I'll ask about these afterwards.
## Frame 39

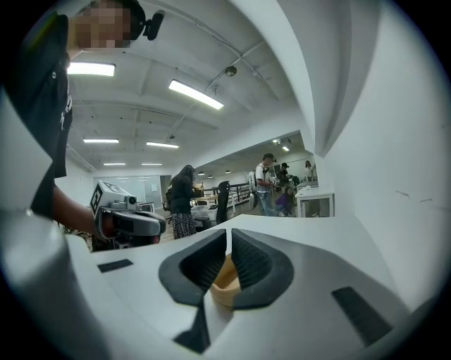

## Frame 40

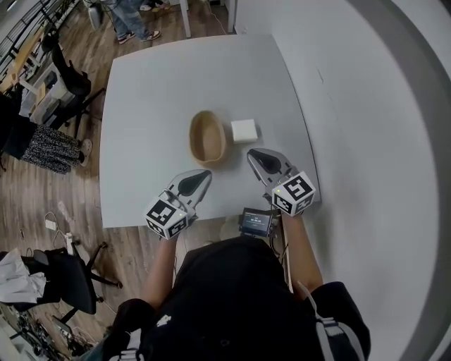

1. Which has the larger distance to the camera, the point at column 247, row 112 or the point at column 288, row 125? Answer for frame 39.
point at column 247, row 112
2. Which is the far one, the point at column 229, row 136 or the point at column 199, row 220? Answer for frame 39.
point at column 229, row 136
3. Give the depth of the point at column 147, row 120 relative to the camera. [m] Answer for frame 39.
3.05
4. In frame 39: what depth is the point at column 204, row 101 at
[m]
1.98
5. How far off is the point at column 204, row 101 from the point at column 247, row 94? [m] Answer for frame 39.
1.28
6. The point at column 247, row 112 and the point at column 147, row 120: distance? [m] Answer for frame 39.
3.63
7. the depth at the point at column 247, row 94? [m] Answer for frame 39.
2.41
